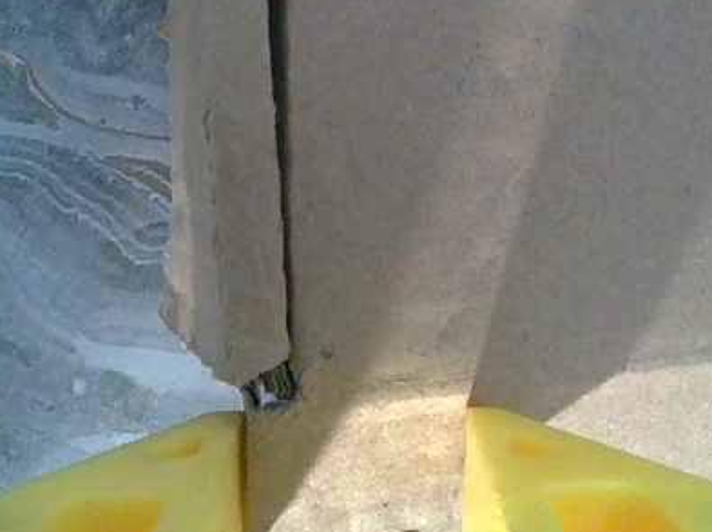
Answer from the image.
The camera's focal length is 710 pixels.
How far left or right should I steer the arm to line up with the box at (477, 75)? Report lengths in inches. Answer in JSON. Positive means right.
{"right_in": 0.6}
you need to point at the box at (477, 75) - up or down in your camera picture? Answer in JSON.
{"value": "up"}
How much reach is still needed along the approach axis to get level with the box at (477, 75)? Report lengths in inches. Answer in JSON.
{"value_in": 0.6}
